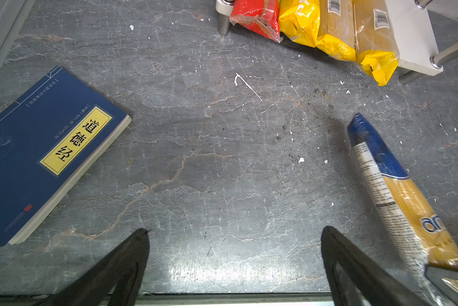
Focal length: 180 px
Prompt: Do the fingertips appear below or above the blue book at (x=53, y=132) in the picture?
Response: below

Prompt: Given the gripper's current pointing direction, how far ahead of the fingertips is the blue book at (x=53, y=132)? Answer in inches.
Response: 6.2

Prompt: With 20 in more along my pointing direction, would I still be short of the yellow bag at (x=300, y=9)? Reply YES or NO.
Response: NO

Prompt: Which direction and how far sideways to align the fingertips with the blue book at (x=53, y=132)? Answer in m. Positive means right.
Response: -0.242

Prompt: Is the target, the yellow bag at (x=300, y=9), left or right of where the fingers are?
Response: right

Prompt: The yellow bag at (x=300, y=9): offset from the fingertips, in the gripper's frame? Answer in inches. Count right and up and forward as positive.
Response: [3.8, 5.2, 9.6]

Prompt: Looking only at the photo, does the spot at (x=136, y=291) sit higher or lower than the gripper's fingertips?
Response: lower

